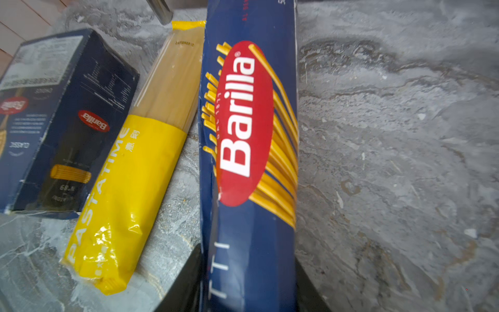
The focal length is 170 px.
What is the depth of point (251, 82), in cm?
8.7
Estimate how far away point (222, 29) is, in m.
0.111
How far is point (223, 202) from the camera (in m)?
0.069
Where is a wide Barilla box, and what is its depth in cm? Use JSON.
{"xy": [54, 121], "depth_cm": 17.1}
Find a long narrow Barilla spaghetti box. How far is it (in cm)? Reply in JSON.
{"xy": [248, 121], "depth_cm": 7.8}
